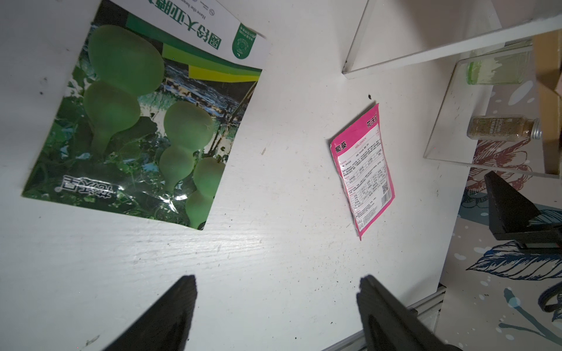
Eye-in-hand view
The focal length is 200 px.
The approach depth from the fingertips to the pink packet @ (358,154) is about 20.5 cm.
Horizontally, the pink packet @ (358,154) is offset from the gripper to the right.
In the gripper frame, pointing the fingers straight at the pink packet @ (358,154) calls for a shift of 11.7 cm to the right and 2.1 cm down.
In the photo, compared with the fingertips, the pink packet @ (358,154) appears higher.
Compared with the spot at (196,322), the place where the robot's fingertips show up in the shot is higher.
